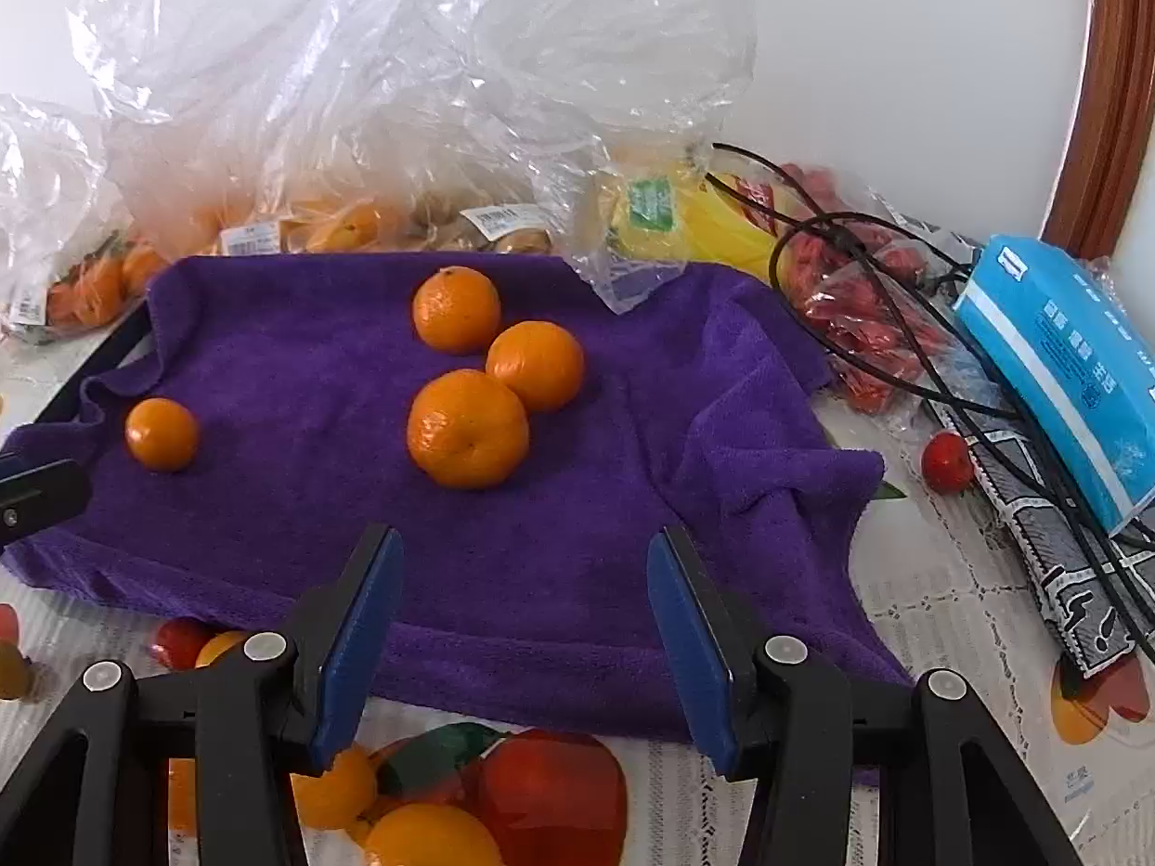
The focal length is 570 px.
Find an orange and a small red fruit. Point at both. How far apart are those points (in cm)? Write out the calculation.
Orange: pixel (465, 428), depth ~ 19.6 cm
Small red fruit: pixel (944, 458), depth ~ 19.7 cm
Difference across the image ~ 20.2 cm
Depth difference = 19.7 - 19.6 = 0.1 cm
Straight-line distance = sqrt(difference across the image**2 + depth difference**2) = sqrt(20.2**2 + 0.1**2) = 20.2 cm
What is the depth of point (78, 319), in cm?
31.6
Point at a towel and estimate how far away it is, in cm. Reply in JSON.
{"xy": [300, 361], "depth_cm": 28.0}
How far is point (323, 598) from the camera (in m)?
0.086
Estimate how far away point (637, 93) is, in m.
0.216
